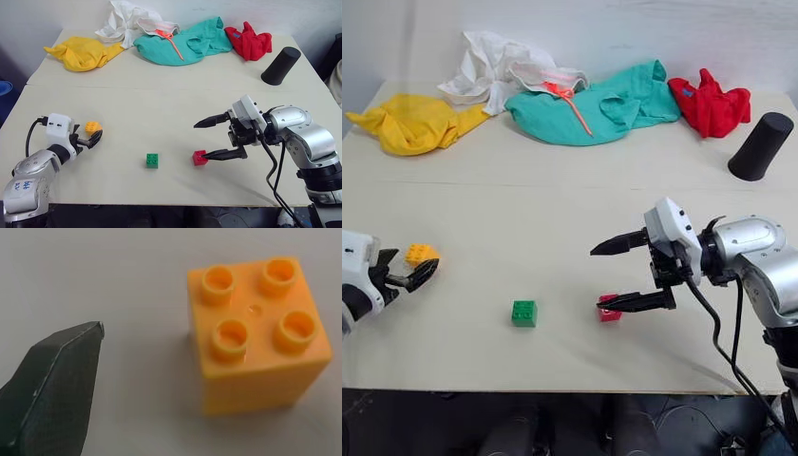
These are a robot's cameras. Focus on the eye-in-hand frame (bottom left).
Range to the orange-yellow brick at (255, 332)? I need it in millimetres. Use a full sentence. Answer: As far as I can tell, the orange-yellow brick at (255, 332) is 88 mm from the camera.
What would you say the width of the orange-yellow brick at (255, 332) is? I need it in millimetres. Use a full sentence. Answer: The orange-yellow brick at (255, 332) is approximately 30 mm in width.
